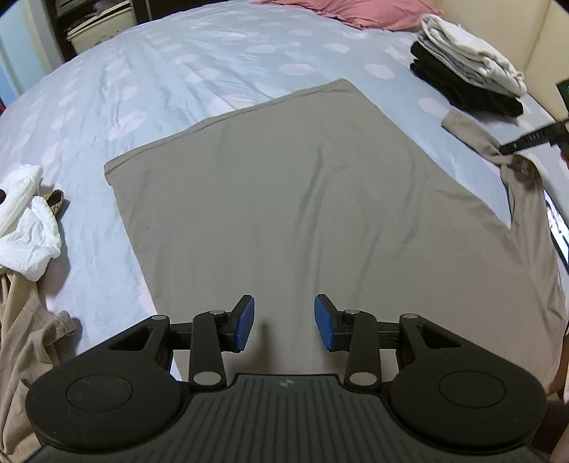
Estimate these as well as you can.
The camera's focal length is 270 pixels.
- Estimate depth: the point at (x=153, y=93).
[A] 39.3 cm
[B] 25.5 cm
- A
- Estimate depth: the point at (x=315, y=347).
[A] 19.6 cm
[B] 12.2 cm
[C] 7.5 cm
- A
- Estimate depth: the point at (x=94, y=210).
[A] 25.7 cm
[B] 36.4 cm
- A
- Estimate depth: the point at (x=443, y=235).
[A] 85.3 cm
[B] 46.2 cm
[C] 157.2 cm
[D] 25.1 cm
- D
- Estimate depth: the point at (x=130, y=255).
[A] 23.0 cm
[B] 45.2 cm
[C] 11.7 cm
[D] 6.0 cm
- A
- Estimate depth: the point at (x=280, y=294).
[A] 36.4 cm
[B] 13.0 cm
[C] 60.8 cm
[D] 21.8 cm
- D
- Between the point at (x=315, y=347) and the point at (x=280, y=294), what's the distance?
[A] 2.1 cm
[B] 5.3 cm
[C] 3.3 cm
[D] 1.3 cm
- B
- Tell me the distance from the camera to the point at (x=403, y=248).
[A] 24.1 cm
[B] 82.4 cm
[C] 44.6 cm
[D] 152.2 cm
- A
